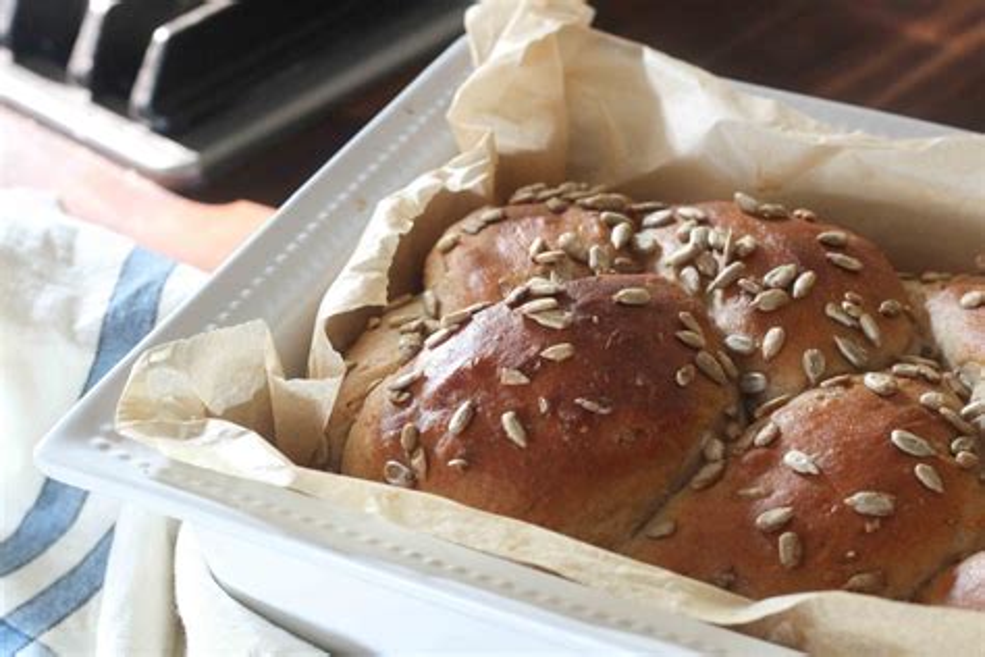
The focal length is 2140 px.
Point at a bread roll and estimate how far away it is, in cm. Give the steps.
Position in the image: (555, 406)
Endpoints: (348, 452), (722, 373)
Apparent size = sqrt((722 - 348)^2 + (452 - 373)^2) = 382 px
Real size: about 8.8 cm
Depth = focal length * real size / apparent size = 2140 * 8.8 / 382 = 49.3 cm
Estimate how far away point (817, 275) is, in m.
0.530
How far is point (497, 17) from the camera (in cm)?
60.9
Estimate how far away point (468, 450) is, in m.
0.488
